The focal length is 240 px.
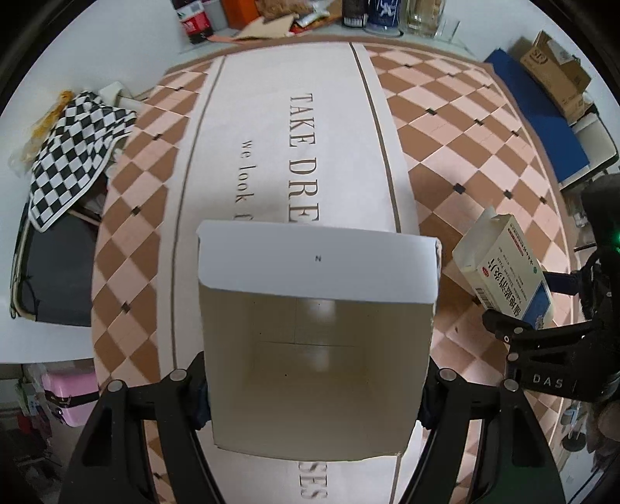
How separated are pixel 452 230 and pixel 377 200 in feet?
0.283

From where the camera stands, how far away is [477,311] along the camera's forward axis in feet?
0.651

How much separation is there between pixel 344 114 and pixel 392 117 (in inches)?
2.49

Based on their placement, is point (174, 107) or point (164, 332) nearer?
point (164, 332)

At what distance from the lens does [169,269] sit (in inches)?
9.00

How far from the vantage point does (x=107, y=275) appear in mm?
235

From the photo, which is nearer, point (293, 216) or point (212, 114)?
point (293, 216)

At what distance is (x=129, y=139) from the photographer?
0.927ft

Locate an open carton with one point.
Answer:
(318, 333)

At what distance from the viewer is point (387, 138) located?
246mm

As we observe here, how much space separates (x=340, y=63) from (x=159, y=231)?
37.1cm

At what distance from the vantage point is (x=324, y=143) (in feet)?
0.816

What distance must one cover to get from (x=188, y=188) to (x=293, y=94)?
0.621 ft

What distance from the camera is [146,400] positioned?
0.063m

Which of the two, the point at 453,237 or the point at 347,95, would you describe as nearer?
the point at 453,237

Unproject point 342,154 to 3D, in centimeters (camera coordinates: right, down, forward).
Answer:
(3.7, -12.3, 24.4)

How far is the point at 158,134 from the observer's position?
0.275 m

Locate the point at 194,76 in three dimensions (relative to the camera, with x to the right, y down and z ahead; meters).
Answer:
(-0.212, -0.351, 0.304)
